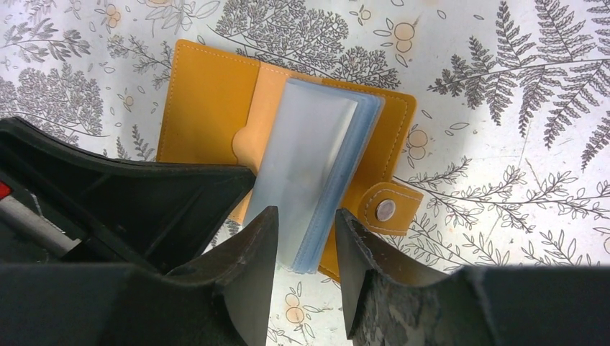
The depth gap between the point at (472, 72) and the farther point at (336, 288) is 0.031 m.
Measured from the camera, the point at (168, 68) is 0.224 m away.
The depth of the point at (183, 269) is 0.076 m.
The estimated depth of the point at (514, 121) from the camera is 0.158 m.
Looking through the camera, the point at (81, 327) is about 0.031 m away.
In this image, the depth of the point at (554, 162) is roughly 0.154 m.
